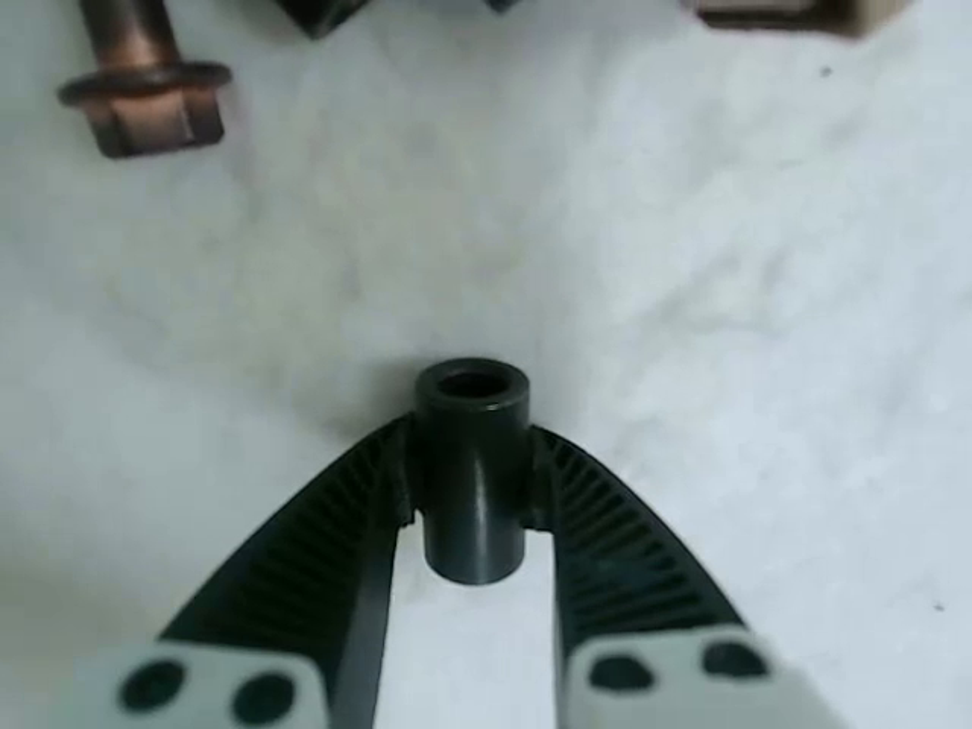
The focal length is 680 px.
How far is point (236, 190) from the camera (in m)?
0.12
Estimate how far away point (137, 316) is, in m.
0.12
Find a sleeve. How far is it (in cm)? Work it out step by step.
Location: (473, 456)
Edge pixels: (468, 357), (468, 585)
Size in pixels = 585 - 357 = 228 px
Physical size: about 4.4 cm
Depth = focal length * physical size / size in pixels = 680 * 4.4 / 228 = 13.1 cm
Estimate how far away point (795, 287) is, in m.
0.12
